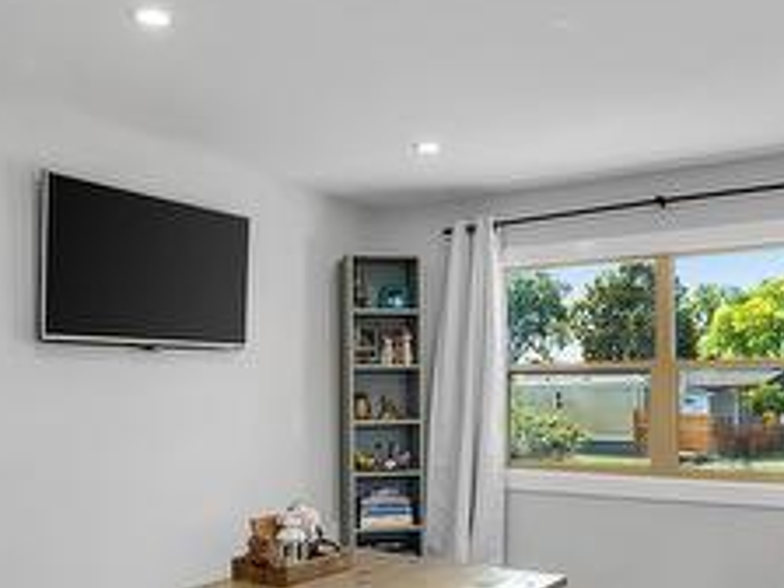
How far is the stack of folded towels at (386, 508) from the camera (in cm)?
481.2
